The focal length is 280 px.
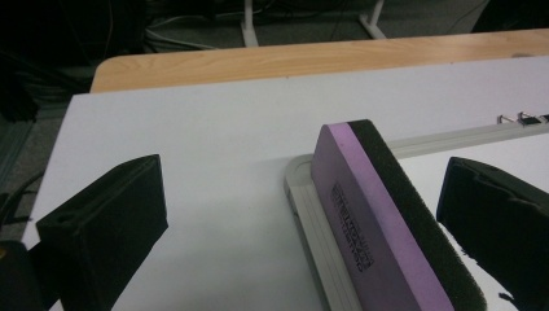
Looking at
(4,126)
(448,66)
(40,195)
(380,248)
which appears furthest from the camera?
(4,126)

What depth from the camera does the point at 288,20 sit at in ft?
5.63

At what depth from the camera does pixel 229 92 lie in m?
0.27

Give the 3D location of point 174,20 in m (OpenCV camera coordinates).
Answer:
(-0.588, -0.795, 1.636)

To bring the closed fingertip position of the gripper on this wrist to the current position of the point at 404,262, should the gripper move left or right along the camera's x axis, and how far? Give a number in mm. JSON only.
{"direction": "right", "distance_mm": 42}

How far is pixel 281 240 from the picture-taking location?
176mm

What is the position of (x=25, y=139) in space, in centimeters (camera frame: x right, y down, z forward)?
(-91.6, -6.1, 102.4)

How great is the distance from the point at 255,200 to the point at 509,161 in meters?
0.20

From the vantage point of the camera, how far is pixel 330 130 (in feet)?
0.51

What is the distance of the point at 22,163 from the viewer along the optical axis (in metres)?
0.96

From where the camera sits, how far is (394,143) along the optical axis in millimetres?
219

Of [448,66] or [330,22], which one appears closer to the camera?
[448,66]

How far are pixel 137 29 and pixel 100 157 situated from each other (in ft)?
4.49

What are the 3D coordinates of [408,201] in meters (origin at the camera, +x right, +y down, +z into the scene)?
(0.061, 0.021, 0.127)

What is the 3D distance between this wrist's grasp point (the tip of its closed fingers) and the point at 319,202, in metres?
0.07

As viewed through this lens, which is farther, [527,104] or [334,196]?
[527,104]

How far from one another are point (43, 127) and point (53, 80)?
18.6 cm

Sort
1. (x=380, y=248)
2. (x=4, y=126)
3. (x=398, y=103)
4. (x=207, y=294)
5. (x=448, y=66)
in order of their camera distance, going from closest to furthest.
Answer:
1. (x=380, y=248)
2. (x=207, y=294)
3. (x=398, y=103)
4. (x=448, y=66)
5. (x=4, y=126)

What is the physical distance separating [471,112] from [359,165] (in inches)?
7.81

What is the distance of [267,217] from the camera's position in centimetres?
18.6

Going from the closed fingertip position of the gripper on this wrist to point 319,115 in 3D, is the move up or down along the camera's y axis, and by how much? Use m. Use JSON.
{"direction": "up", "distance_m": 0.043}

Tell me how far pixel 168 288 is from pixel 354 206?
11.0 centimetres

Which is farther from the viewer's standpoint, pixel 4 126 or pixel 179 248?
pixel 4 126

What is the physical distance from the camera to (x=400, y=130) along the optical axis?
245mm

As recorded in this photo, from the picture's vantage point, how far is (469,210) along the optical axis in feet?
0.27

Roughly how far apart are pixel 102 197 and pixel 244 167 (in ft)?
0.48

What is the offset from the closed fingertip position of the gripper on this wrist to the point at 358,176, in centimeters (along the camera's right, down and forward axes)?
(3.1, 0.3, 2.2)
